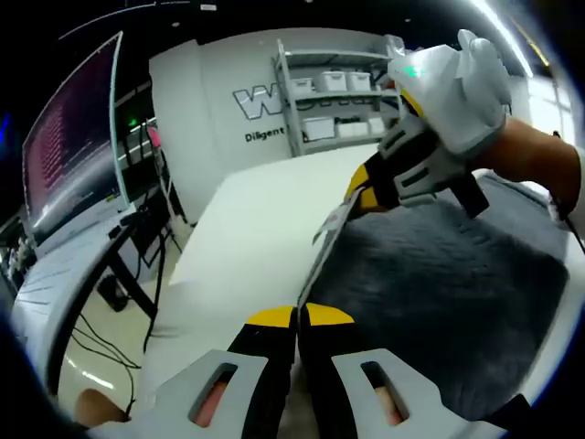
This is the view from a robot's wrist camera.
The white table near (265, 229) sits 34 cm from the camera.
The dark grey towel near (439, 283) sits 15 cm from the camera.
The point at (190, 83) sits 169 cm from the camera.
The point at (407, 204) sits 15 cm from the camera.
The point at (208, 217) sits 46 cm from the camera.
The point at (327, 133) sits 224 cm from the camera.
